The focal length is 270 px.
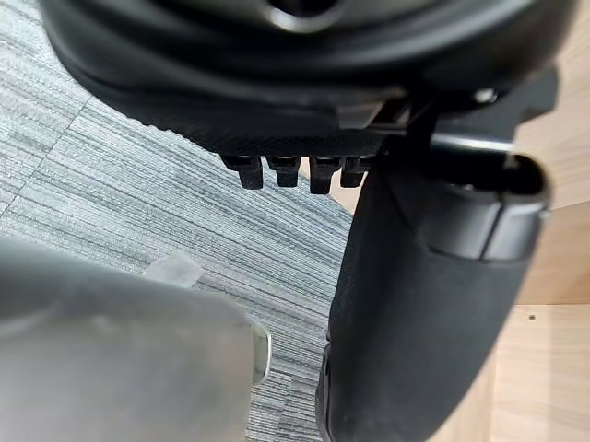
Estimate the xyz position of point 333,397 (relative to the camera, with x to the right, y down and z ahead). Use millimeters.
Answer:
(6, 41, 68)

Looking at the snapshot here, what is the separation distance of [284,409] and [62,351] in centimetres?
50.5

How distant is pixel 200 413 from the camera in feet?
0.285

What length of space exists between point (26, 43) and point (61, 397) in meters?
0.591

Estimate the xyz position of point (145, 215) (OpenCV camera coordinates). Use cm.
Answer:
(-25.7, -2.8, 43.7)

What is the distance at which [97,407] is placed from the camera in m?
0.068

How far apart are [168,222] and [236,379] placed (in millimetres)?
413

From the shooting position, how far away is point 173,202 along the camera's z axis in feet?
1.513

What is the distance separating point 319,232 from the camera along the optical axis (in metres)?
0.585

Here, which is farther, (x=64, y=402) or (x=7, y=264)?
(x=7, y=264)

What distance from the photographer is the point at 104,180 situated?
1.373 feet

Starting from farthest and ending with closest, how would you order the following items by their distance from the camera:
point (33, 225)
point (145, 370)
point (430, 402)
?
point (33, 225), point (145, 370), point (430, 402)

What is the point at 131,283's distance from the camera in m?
0.097

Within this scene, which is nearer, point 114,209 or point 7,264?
point 7,264

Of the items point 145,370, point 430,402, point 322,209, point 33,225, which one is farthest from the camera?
point 322,209

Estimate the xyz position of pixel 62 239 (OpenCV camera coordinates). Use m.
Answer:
(-0.341, 0.009, 0.382)

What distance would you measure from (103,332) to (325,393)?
0.210 ft

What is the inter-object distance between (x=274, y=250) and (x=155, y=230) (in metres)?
0.204

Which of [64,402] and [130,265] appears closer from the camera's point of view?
[64,402]

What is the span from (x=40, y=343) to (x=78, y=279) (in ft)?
0.079

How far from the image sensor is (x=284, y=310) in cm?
51.9

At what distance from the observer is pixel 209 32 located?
0.126ft

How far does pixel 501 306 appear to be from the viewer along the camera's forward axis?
0.156 ft
